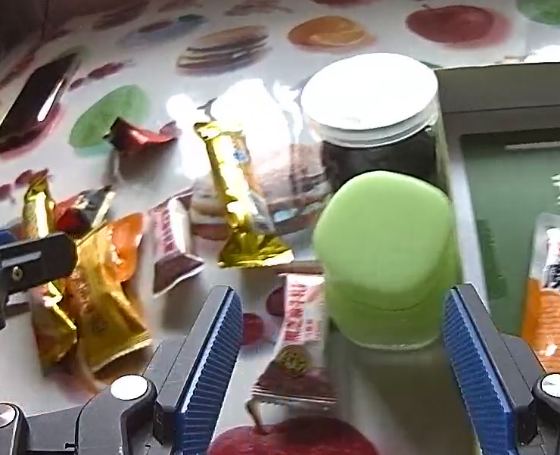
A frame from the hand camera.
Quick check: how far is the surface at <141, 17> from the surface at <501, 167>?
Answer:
51.9 cm.
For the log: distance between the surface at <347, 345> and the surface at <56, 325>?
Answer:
15.5 cm.
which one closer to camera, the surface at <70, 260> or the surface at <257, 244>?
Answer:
The surface at <70, 260>.
